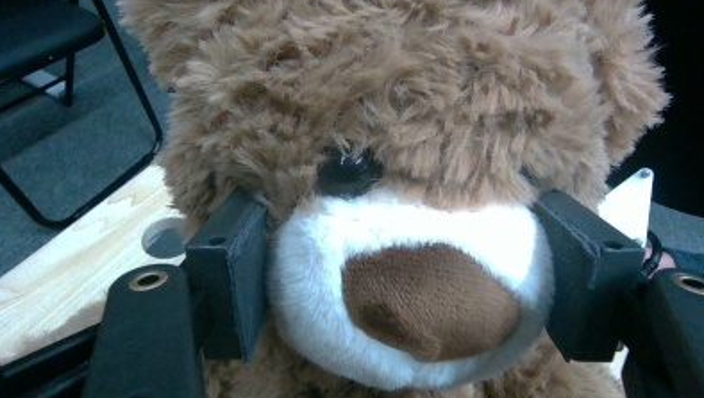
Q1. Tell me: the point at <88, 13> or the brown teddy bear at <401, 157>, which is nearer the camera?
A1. the brown teddy bear at <401, 157>

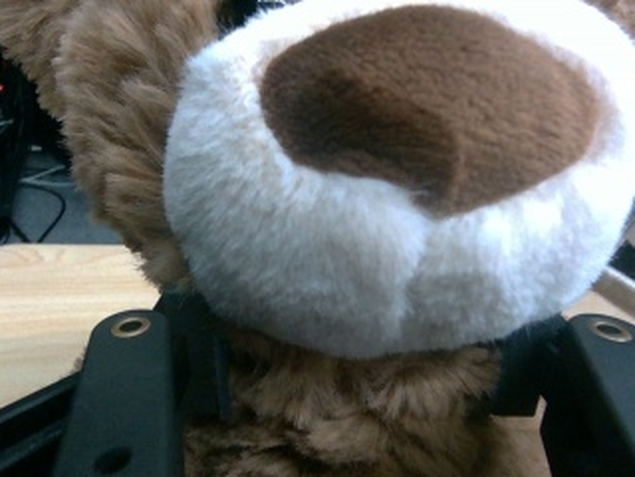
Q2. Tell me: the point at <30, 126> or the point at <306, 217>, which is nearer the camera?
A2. the point at <306, 217>

